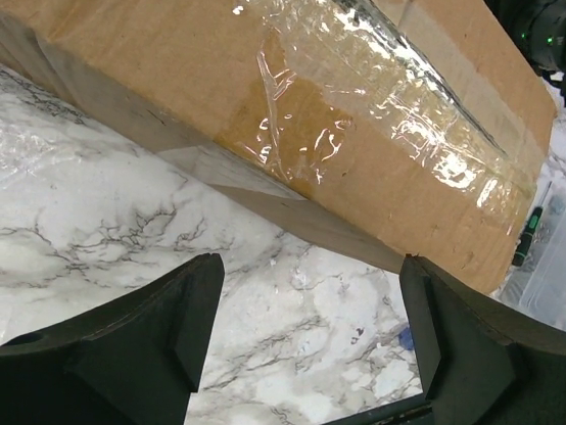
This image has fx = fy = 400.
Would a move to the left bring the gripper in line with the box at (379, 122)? No.
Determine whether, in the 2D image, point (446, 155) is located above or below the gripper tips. Above.
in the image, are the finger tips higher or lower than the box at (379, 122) Lower.
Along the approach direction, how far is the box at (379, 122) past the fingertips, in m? 0.055
